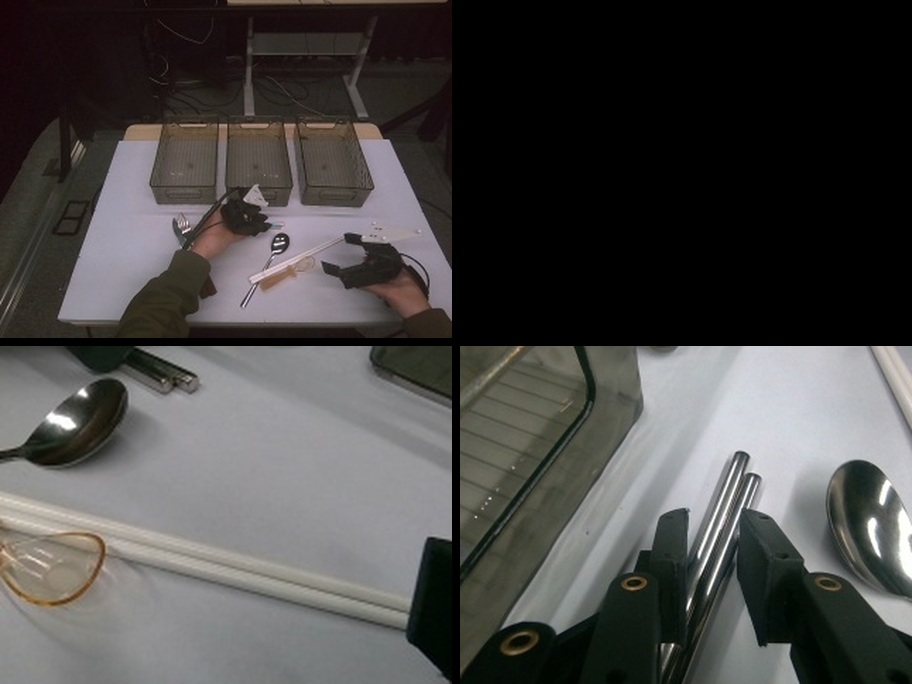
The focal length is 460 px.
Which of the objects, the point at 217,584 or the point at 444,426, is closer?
the point at 217,584

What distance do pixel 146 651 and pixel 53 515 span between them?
60 mm

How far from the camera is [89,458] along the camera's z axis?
0.596 ft

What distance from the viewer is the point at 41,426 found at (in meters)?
0.178

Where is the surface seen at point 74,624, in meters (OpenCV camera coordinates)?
(-0.048, 0.035, 0.138)

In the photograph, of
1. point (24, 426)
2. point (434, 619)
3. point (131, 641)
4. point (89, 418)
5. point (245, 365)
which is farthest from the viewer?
point (245, 365)

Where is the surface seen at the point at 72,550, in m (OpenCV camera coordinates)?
(-0.053, 0.012, 0.151)

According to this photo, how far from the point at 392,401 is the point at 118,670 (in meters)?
0.151

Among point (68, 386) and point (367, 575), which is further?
point (68, 386)

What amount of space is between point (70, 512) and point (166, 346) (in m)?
0.113

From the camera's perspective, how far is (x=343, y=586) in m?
0.146

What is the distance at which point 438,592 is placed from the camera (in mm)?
88

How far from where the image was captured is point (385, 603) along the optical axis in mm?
144

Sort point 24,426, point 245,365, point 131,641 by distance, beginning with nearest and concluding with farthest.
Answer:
point 131,641 → point 24,426 → point 245,365

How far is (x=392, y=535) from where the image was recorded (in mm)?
159

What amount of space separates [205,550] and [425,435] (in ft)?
0.321

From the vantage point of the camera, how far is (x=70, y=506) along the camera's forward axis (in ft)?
0.545

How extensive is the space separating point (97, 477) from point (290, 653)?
0.316 ft

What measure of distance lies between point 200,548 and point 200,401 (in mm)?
79

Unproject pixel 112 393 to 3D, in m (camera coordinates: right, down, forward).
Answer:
(-0.044, -0.048, 0.174)

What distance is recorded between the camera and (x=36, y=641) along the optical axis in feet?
0.441

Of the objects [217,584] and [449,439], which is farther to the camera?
[449,439]

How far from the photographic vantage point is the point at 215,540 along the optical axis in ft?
0.519
